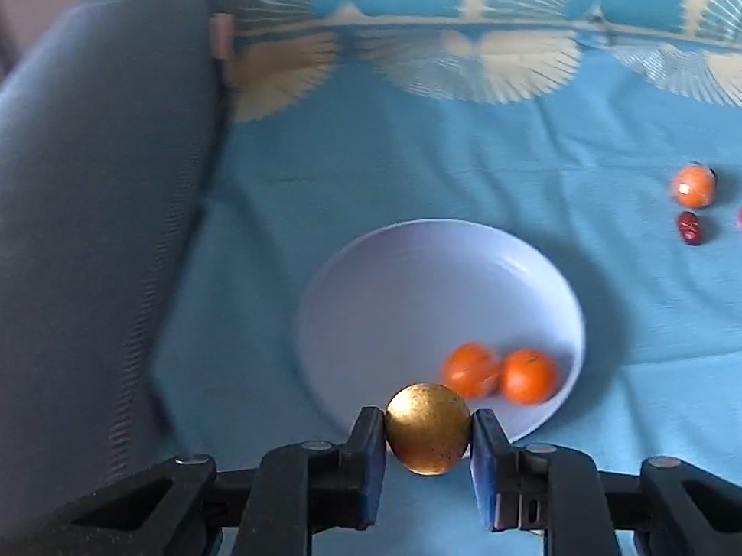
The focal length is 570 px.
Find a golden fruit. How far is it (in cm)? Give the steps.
Pixel: (427, 437)
Edge pixels: (427, 383), (427, 476)
Apparent size = 476 - 383 = 93 px
True size ≈ 2.3 cm
Distance = focal length · true size / apparent size = 570 · 2.3 / 93 = 14.1 cm
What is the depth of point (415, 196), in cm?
50.6
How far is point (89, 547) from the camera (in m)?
0.061
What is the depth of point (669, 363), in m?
0.395
